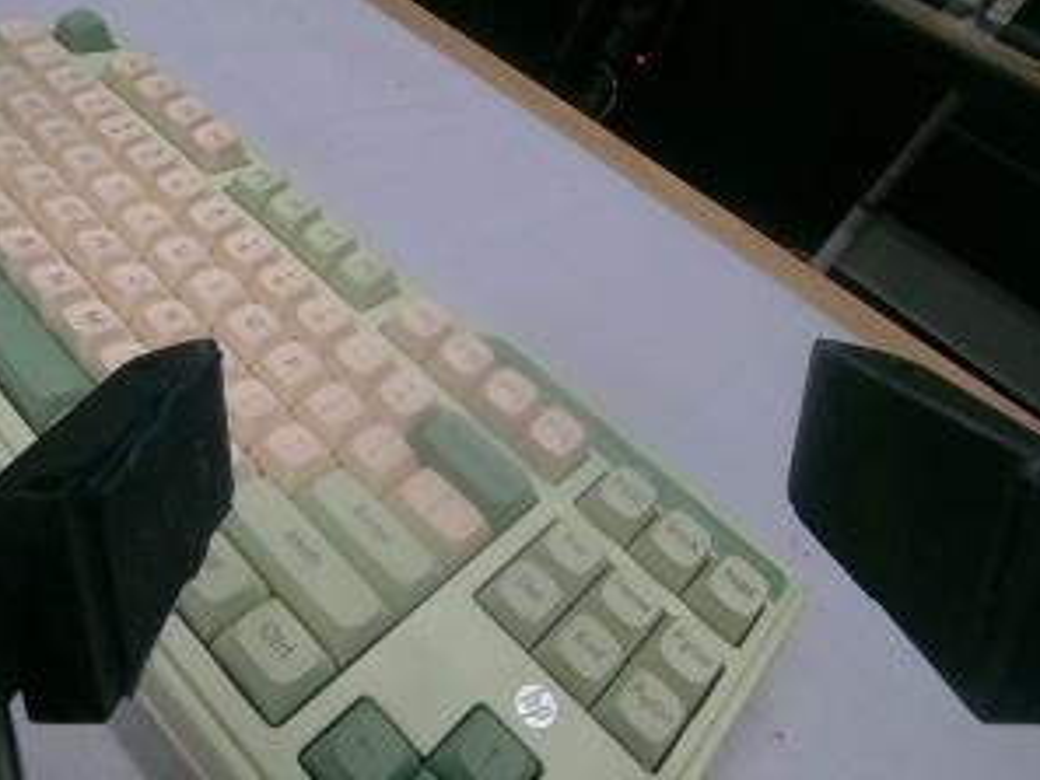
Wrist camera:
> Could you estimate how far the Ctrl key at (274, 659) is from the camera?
Close to 16.1 centimeters.
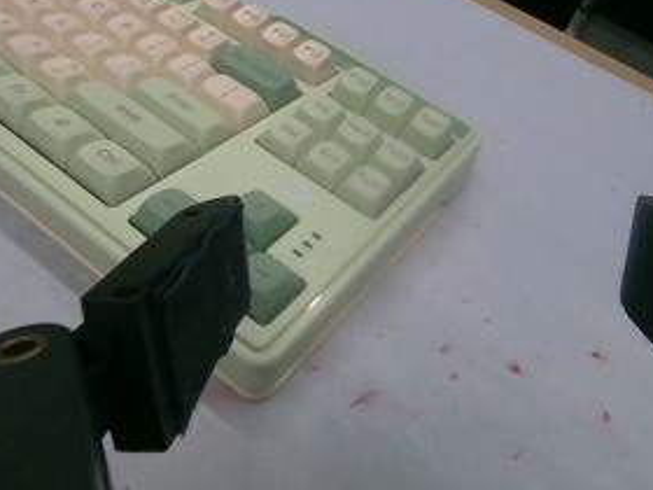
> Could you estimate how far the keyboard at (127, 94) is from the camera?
Close to 19.5 centimeters.
